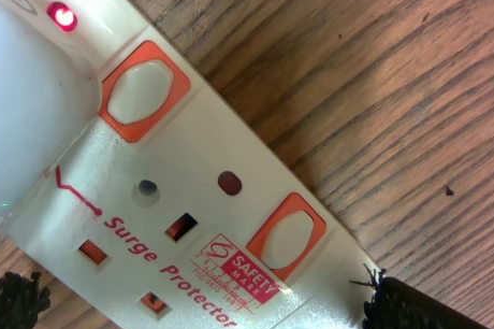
Operator: Looking at the gripper, is the red light off to its left or its right?
A. left
B. right
Robot: A.
Operator: How would the gripper need to translate, in its own coordinates, for its tips to touch the white socket? Use mm. A rough figure will do.
Robot: 4 millimeters left / 19 millimeters up / 3 millimeters forward
Operator: In the wrist camera's image, what's the vertical gap between the red light and the gripper's pointing direction?
A. 69 millimeters up
B. 69 millimeters down
Robot: A.
Operator: What is the forward (approach-axis) distance from the jaw tips to the red light? Use mm. A rough figure will do.
Robot: 10 millimeters
